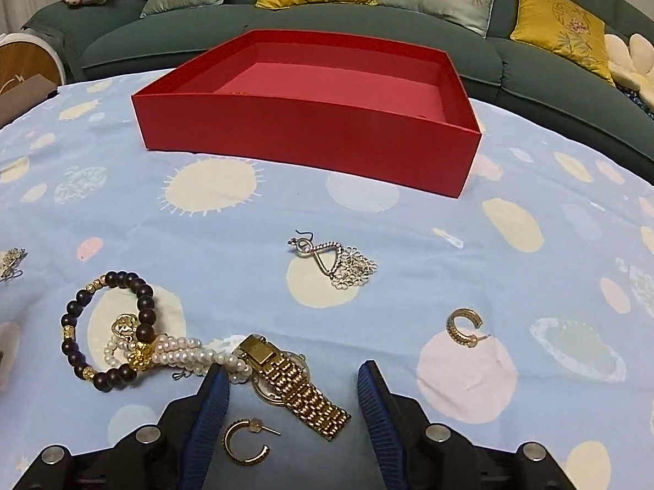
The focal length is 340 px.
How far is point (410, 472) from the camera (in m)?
0.06
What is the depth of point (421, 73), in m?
0.32
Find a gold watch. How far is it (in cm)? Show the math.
Location: (299, 389)
Endpoints: (279, 406), (306, 364)
Apparent size = √((306 - 279)² + (406 - 364)²) = 50 px
Physical size ≈ 1.9 cm
Depth = focal length · physical size / apparent size = 340 · 1.9 / 50 = 12.9 cm
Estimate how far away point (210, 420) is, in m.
0.09
